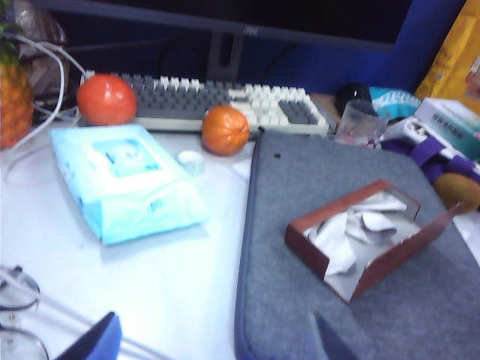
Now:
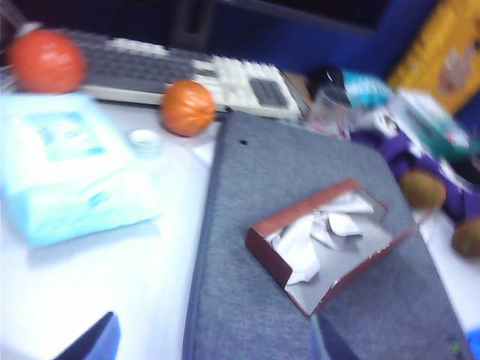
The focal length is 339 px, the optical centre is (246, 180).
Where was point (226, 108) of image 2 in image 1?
[259, 128]
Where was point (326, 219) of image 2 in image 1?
[360, 217]
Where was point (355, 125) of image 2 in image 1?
[384, 135]
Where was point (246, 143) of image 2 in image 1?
[280, 156]
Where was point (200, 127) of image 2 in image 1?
[237, 146]
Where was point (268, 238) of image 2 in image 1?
[305, 233]
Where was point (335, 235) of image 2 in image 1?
[370, 231]
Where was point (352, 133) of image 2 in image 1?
[382, 142]
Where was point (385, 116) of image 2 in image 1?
[414, 123]
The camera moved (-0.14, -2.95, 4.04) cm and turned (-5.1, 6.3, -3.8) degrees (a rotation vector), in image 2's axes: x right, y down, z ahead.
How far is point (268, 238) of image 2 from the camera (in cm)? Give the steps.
Match in image 1: (305, 233)
Lens distortion: small
With the camera's turn undone = (305, 233) rotated by (5.1, -6.3, 3.8) degrees = (264, 204)
Parallax in y = 204 − 238 = -34 px
Pixels from centre = 204 − 180 = 24 px
Depth = (focal length × move down − pixels from centre × move ahead) ÷ parallax = (339 × (-2.95) − 24 × 4.04) ÷ (-34) = (-1000.05 − 96.96) ÷ (-34) = -1097.01 ÷ (-34) = 32.3 cm
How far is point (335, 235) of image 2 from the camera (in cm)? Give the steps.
Match in image 1: (370, 231)
Lens distortion: small
With the camera's turn undone = (370, 231) rotated by (5.1, -6.3, 3.8) degrees = (326, 206)
Parallax in y = 206 − 235 = -29 px
Pixels from centre = 206 − 180 = 26 px
Depth = (focal length × move down − pixels from centre × move ahead) ÷ parallax = (339 × (-2.95) − 26 × 4.04) ÷ (-29) = (-1000.05 − 105.04) ÷ (-29) = -1105.09 ÷ (-29) = 38.1 cm
